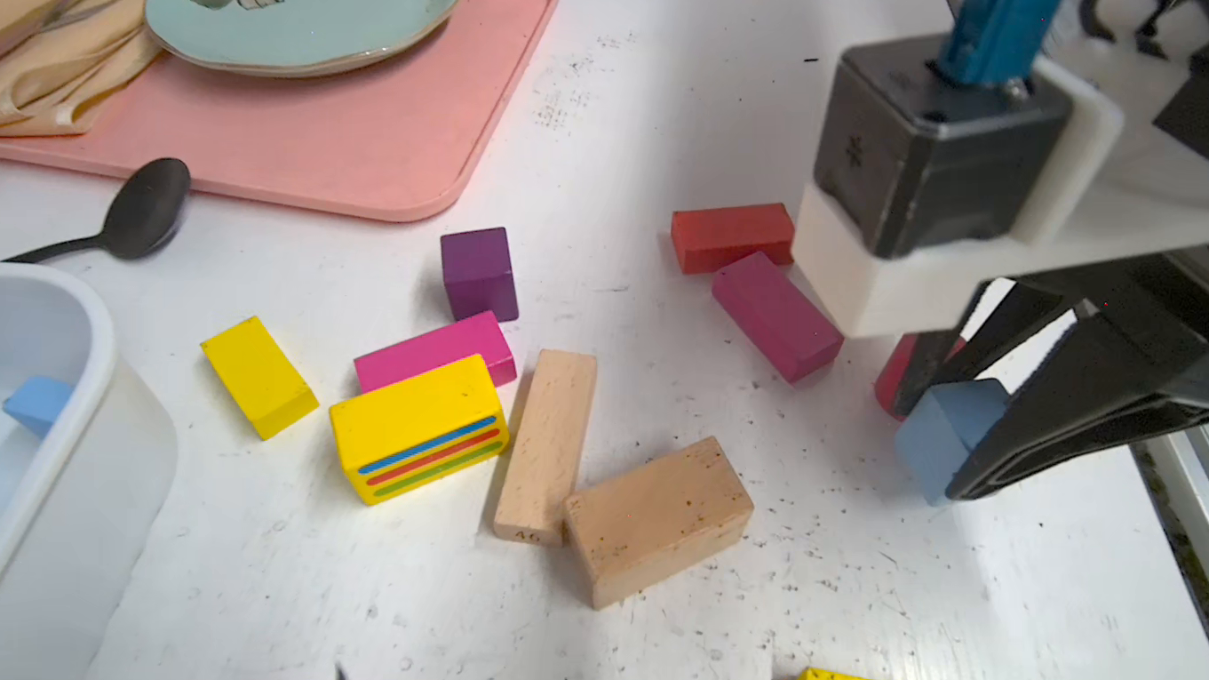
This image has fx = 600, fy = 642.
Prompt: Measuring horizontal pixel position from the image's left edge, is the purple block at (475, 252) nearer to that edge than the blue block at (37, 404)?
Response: No

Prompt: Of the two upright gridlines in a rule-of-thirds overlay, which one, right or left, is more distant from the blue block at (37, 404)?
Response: Right

